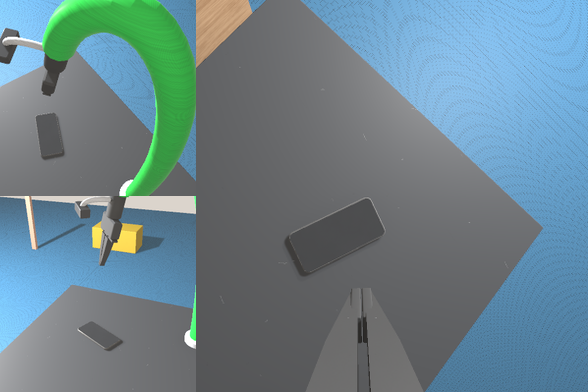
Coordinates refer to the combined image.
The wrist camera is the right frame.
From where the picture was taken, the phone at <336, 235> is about 43 centimetres away.
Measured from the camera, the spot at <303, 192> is 43 centimetres away.
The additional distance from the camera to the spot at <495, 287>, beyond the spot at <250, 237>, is 13 centimetres.
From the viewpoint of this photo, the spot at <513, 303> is 140 centimetres away.
